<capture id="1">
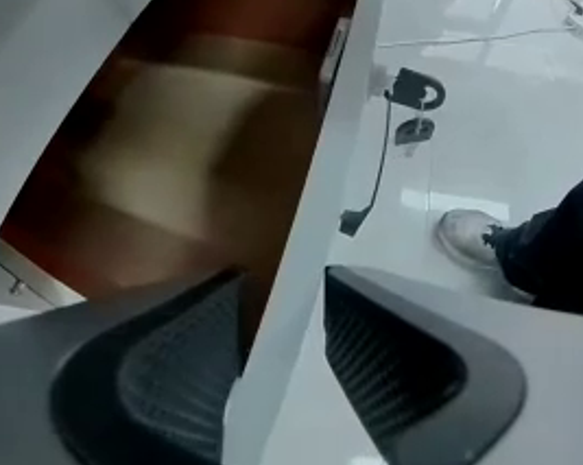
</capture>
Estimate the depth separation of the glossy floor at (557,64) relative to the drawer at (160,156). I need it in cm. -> roughly 50.0 centimeters
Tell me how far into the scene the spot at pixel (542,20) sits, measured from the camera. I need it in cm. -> roughly 80.9 centimeters
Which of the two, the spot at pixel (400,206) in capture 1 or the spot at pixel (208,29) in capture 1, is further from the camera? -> the spot at pixel (400,206) in capture 1
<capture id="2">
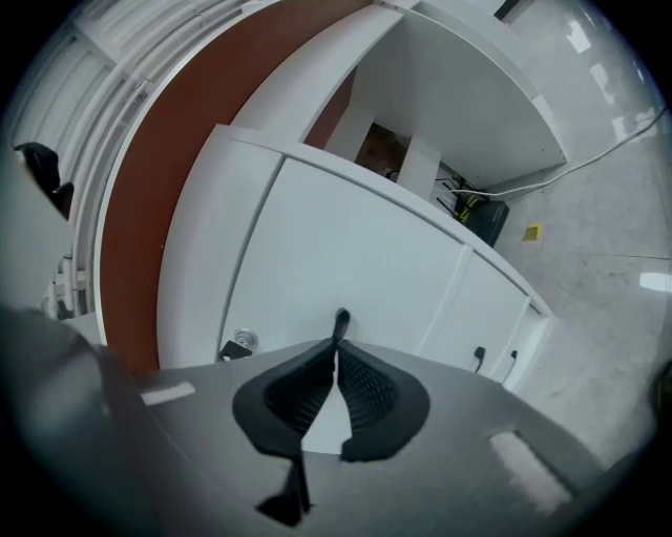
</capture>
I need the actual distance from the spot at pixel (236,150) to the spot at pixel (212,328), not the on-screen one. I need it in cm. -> roughly 14.1 centimeters
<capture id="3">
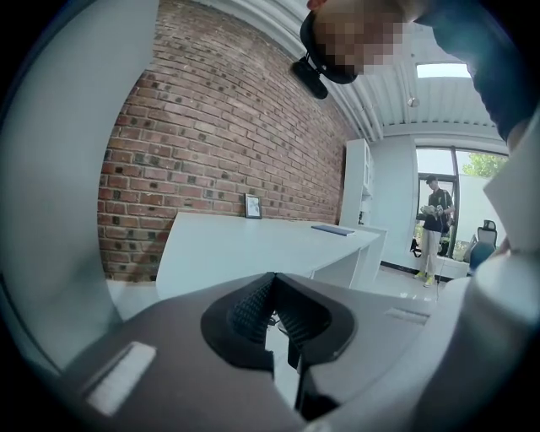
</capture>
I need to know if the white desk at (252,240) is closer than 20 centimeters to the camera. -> no
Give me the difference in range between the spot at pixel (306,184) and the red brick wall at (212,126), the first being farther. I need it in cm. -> roughly 54.6 centimeters
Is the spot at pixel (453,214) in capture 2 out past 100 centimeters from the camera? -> no
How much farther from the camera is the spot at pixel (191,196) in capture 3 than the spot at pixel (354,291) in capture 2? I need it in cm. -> 46.0 centimeters
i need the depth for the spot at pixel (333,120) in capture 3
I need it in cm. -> roughly 133.7 centimeters
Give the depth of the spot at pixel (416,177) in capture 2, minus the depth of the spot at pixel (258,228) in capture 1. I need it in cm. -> 27.2 centimeters
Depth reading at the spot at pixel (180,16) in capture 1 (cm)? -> roughly 28.0 centimeters
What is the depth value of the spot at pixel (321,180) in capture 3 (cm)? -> roughly 127.0 centimeters
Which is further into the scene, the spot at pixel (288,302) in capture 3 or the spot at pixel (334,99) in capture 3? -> the spot at pixel (334,99) in capture 3
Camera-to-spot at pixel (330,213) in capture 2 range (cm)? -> roughly 10.3 centimeters
